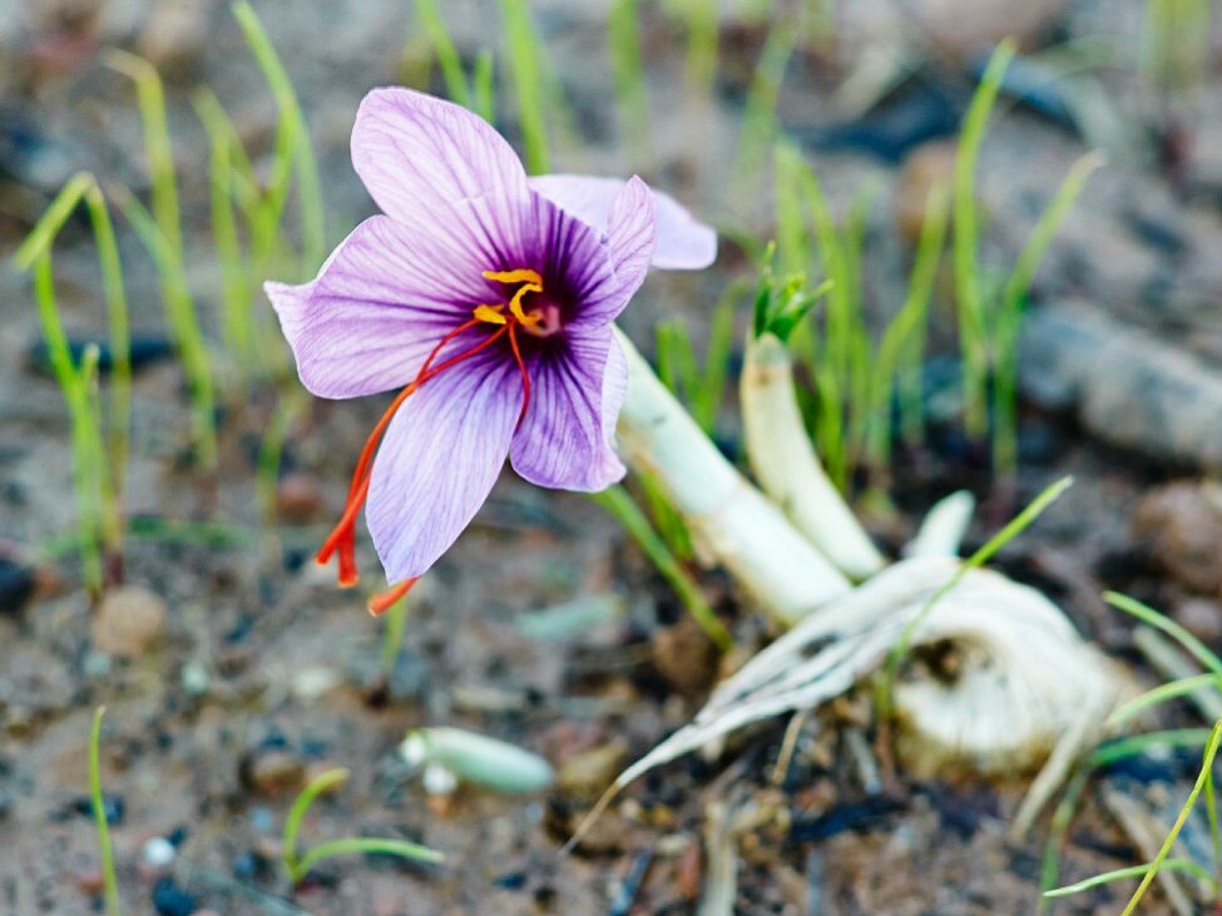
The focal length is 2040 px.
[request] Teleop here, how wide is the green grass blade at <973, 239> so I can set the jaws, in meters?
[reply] 0.003 meters
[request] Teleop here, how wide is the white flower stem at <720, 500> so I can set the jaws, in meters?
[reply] 0.008 meters
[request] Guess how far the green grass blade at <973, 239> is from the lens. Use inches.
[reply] 10.2 inches
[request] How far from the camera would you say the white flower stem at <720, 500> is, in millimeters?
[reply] 217 millimeters
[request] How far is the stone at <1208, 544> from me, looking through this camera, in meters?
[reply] 0.248 meters
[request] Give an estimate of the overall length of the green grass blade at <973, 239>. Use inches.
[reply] 1.9 inches
